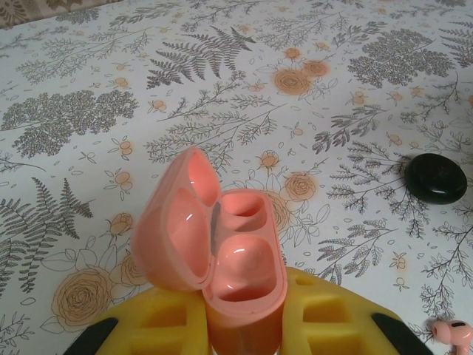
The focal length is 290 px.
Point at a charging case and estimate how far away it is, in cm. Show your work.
Pixel: (244, 259)
Endpoints: (157, 185), (281, 313)
Apparent size = √((281 − 157)² + (313 − 185)²) = 178 px
Physical size ≈ 4.5 cm
Distance = focal length × physical size / apparent size = 290 × 4.5 / 178 = 7.3 cm
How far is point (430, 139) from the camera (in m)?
0.294
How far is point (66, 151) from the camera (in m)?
0.268
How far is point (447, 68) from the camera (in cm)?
36.2
